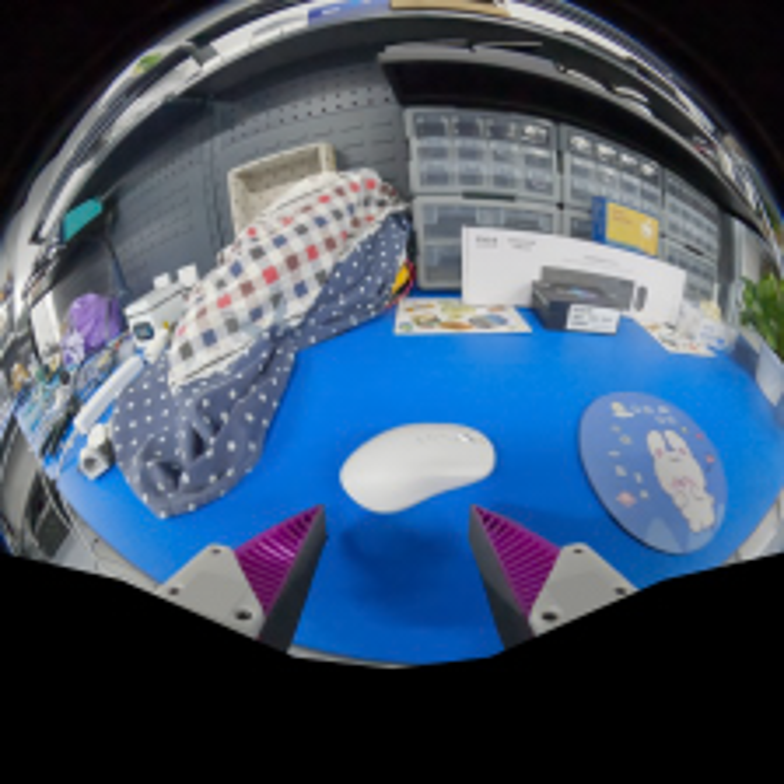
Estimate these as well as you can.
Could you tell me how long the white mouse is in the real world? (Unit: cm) 11.4
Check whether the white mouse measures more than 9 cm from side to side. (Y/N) N.
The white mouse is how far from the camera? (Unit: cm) 21.1
